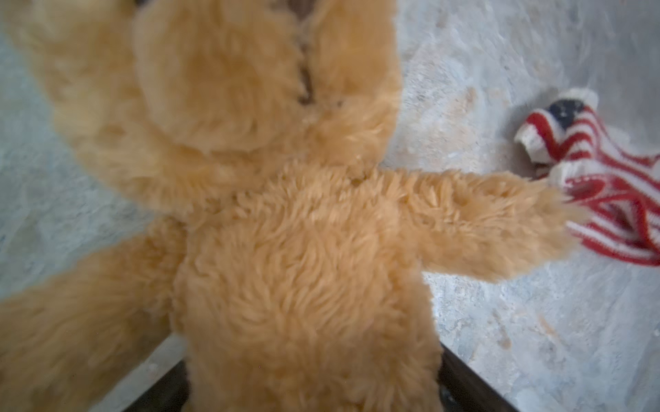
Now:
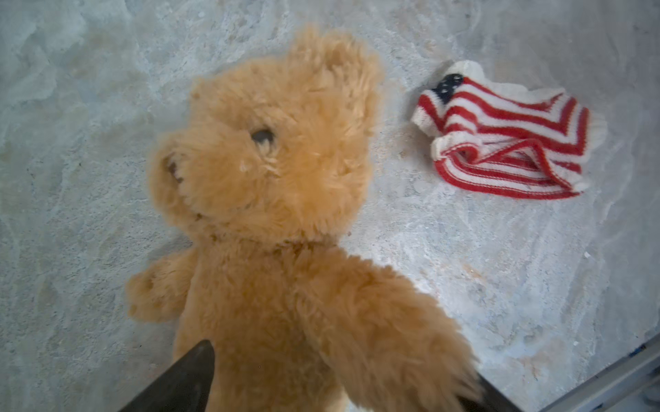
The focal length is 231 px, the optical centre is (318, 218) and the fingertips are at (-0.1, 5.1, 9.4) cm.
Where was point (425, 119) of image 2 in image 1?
[535, 140]
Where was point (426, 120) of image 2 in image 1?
[536, 141]
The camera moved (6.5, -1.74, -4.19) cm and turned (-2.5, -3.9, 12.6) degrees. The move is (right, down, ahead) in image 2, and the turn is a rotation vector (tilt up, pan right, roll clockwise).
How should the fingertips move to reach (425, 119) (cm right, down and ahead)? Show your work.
Match in image 1: (535, 140)
Lens distortion: small
Corrected for the turn = (535, 140) rotated by (2.5, 3.9, -12.6) degrees = (546, 71)
Shift in x = 546 - 425 = 121 px
Pixels from centre = 546 - 318 = 228 px
Depth = (focal length · move right - pixels from centre · move ahead) / shift = (231 · 6.5 - 228 · (-4.19)) / 121 = (1501.5 - (-955.32)) / 121 = 2456.82 / 121 = 20.3 cm
Right of the camera ≈ 9.4 cm
Down from the camera ≈ -8.2 cm
From the fingertips = (right, down, depth) - fingertips = (9.4, -8.2, 20.3) - (-0.1, 5.1, 9.4) = (9.5, -13.3, 10.9) cm
Is that point where the fingertips would close? no
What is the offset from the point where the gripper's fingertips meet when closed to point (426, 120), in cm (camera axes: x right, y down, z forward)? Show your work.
Match in image 1: (536, 141)
Lens distortion: small
Corrected for the turn = (536, 141) rotated by (2.5, 3.9, -12.6) degrees = (547, 72)
Shift in x = 547 - 426 = 121 px
Pixels from centre = 547 - 318 = 229 px
Depth = (focal length · move right - pixels from centre · move ahead) / shift = (231 · 6.5 - 229 · (-4.19)) / 121 = (1501.5 - (-959.51)) / 121 = 2461.01 / 121 = 20.3 cm
Right of the camera ≈ 9.5 cm
Down from the camera ≈ -8.1 cm
From the fingertips = (right, down, depth) - fingertips = (9.5, -8.1, 20.3) - (-0.1, 5.1, 9.4) = (9.6, -13.2, 10.9) cm
Is that point where the fingertips would close? no
